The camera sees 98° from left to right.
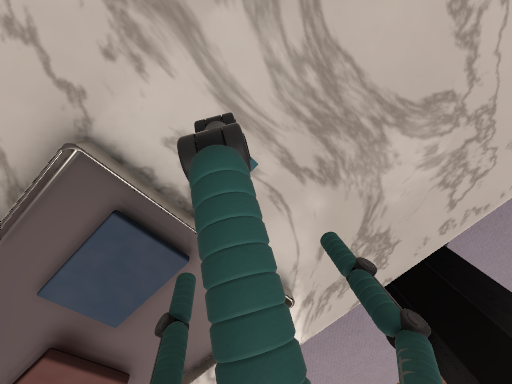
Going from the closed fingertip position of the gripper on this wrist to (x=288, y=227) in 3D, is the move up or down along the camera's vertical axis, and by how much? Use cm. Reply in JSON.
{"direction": "down", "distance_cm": 3.4}

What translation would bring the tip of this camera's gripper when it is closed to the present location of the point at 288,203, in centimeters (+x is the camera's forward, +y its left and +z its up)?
(17.7, -5.7, 0.7)

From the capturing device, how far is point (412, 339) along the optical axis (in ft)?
0.35

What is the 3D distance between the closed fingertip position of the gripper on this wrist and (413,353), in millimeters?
117

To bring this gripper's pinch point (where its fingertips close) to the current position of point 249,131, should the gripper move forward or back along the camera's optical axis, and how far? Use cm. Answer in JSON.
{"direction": "forward", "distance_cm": 12.3}

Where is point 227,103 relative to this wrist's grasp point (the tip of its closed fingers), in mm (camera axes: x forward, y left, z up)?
(105, 29, 135)

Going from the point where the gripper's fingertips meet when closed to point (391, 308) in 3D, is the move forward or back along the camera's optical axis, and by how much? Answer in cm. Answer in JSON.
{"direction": "back", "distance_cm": 5.2}

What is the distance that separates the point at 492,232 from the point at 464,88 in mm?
1277

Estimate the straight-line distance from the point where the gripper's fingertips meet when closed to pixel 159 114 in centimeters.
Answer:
19.1

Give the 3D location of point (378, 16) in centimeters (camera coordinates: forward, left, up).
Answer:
(26.3, -14.4, 20.7)

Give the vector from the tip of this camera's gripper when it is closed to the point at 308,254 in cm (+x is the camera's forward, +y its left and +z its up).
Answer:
(22.7, -10.0, -8.8)

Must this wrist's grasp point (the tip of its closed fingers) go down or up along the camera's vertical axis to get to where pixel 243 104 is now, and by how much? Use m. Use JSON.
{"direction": "up", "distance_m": 0.135}

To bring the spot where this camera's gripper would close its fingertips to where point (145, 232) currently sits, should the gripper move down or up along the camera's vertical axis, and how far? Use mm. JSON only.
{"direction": "down", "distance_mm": 33}

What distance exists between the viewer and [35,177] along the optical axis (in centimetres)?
25.6

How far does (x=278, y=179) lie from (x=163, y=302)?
0.961ft

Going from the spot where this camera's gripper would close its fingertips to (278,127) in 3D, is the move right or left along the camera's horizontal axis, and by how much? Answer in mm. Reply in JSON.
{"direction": "right", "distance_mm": 36}

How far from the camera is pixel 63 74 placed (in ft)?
0.80

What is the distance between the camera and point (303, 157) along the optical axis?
0.32 metres

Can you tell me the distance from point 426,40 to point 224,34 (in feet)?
0.83

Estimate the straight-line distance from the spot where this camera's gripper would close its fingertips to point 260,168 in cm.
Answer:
15.8
